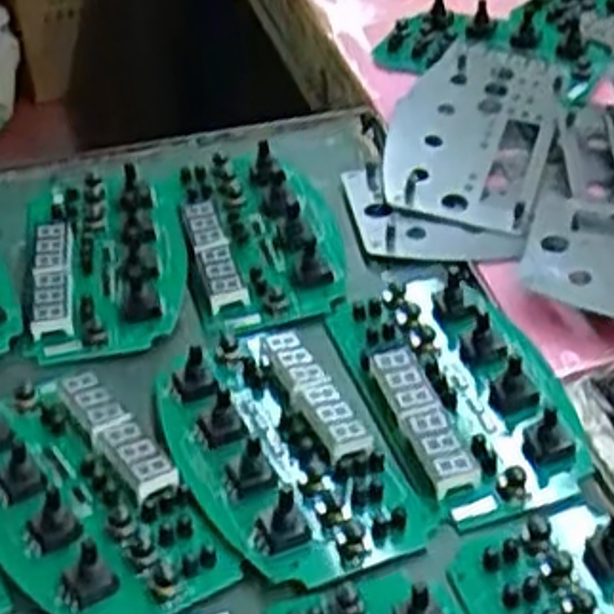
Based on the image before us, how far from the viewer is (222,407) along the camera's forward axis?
528 millimetres

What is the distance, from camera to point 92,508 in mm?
500

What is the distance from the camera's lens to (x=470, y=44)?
2.620 ft

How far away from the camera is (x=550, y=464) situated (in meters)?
0.522

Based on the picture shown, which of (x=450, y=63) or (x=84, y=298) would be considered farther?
(x=450, y=63)

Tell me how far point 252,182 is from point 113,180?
8.2 cm

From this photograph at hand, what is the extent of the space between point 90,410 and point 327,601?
0.467 feet

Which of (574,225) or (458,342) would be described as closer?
(458,342)

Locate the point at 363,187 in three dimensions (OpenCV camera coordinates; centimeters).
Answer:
(3.3, -6.9, 68.7)

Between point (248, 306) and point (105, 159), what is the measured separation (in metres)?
0.166

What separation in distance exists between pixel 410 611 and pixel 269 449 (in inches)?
3.88

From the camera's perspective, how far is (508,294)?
0.613 meters

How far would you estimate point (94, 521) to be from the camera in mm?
492

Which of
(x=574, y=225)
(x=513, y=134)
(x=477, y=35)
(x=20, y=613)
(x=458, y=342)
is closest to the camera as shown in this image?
(x=20, y=613)

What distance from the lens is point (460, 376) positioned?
56.1 cm

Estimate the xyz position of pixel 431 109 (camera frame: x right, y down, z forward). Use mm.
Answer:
(78, -123, 733)

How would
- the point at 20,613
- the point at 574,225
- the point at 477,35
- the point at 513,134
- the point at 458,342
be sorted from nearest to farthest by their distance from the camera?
the point at 20,613 → the point at 458,342 → the point at 574,225 → the point at 513,134 → the point at 477,35

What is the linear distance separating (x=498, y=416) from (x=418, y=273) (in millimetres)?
109

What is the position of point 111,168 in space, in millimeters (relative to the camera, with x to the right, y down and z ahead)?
(-116, -82, 695)

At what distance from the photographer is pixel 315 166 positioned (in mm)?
708

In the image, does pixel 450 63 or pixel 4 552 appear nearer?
pixel 4 552

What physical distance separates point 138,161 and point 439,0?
10.52 inches

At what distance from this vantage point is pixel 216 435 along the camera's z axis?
0.525 metres
